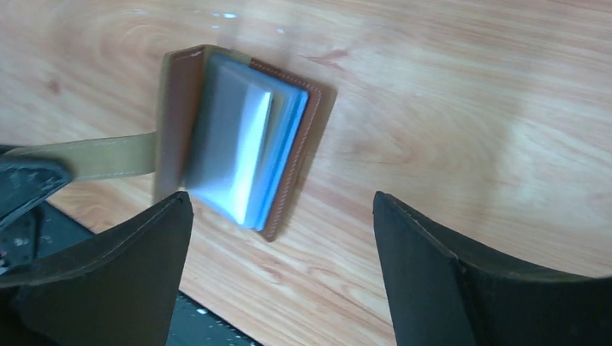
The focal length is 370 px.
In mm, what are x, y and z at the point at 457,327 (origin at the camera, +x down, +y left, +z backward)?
(32, -31, -79)

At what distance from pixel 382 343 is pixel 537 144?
0.463ft

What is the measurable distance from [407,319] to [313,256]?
0.128 metres

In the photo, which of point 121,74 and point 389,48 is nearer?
point 389,48

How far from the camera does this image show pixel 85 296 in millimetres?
69

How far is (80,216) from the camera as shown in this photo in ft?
1.077

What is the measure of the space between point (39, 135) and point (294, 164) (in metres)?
0.271

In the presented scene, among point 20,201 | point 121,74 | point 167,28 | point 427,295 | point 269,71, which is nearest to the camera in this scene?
point 427,295

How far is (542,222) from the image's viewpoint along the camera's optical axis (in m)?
0.180

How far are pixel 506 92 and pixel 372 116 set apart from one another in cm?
6.4

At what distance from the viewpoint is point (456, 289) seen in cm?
7.8

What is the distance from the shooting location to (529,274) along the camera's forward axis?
0.230 feet

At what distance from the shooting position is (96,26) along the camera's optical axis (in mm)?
275

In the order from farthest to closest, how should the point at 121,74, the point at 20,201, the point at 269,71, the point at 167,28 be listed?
the point at 121,74, the point at 167,28, the point at 269,71, the point at 20,201

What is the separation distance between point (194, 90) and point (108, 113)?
0.395 ft

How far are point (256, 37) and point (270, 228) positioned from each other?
0.400ft

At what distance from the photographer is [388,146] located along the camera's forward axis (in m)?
0.202

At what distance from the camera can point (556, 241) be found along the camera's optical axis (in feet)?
0.589

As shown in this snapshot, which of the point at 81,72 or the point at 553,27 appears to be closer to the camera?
the point at 553,27

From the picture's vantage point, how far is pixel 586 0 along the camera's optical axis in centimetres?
15.7

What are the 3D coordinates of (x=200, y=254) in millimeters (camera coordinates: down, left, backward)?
(61, 80, -274)

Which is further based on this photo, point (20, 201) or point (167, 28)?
point (167, 28)

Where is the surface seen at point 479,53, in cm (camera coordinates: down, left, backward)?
(-5.7, -8.2, -17.7)
